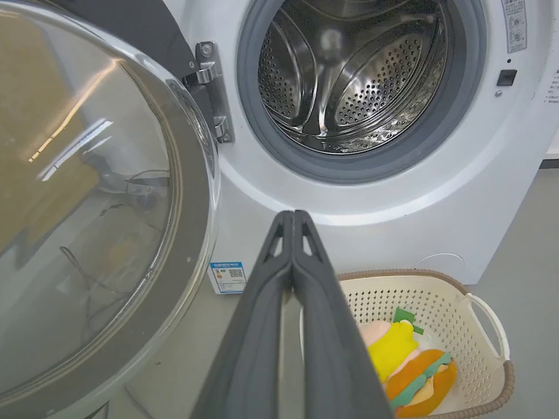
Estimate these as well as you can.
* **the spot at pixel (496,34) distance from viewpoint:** 13.0 inches
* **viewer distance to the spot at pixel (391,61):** 25.8 inches
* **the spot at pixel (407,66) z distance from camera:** 25.3 inches
